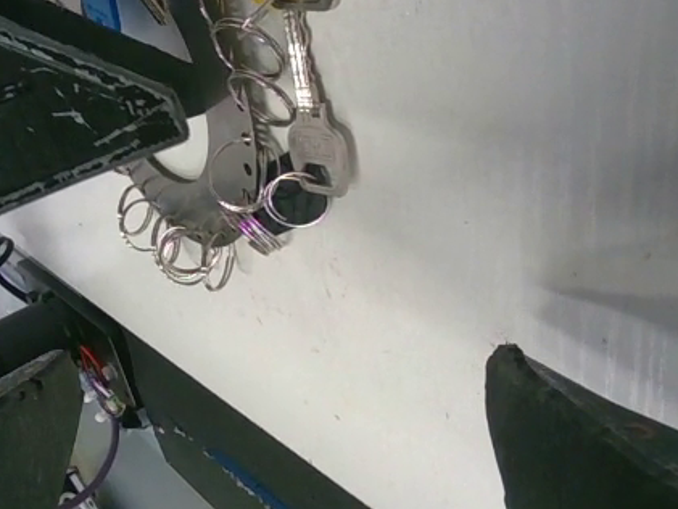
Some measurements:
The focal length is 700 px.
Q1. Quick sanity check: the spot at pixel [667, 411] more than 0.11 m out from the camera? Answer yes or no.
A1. Yes.

